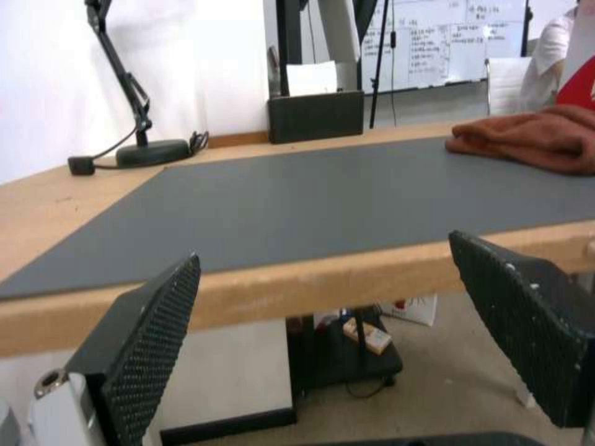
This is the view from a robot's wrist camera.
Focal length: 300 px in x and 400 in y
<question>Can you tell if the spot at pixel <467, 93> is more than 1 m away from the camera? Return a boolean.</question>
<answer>True</answer>
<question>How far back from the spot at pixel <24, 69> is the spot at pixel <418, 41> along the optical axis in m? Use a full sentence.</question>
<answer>Behind the spot at pixel <24, 69>, at a greater camera distance, sits the spot at pixel <418, 41>, by 1.15 m.</answer>
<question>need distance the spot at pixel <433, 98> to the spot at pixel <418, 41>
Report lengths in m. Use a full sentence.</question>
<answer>Measured in 3D, the distance from the spot at pixel <433, 98> to the spot at pixel <418, 41> is 0.30 m.</answer>
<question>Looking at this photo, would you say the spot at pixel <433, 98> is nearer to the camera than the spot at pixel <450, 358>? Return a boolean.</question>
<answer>False</answer>
